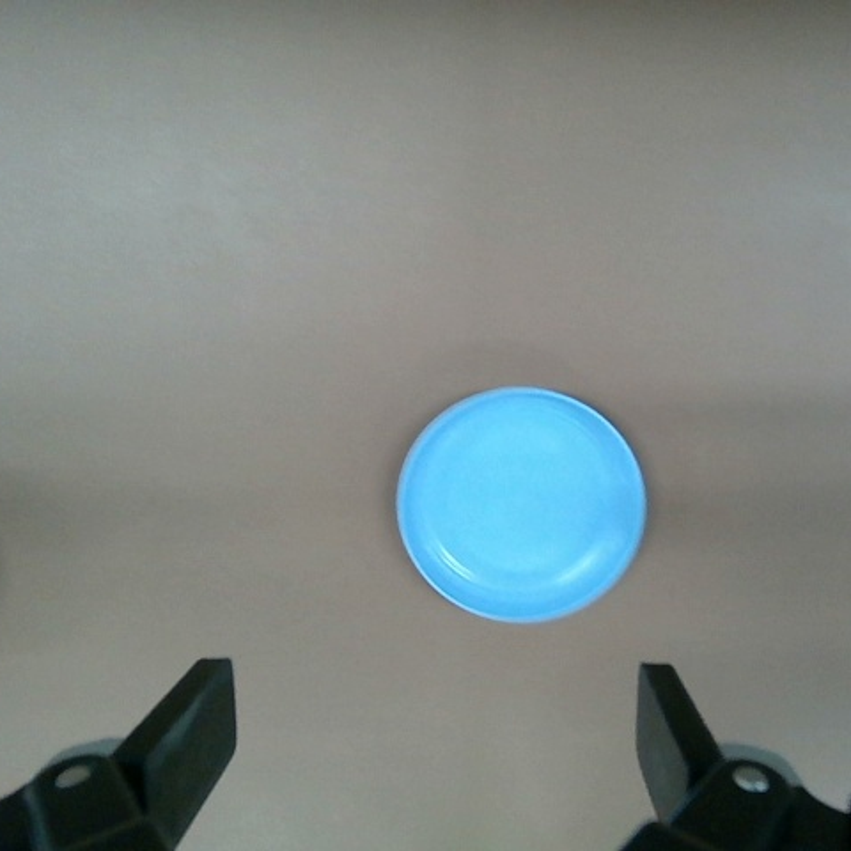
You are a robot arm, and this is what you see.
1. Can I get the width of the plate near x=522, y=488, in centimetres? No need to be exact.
20
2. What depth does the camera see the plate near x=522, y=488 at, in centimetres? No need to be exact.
56
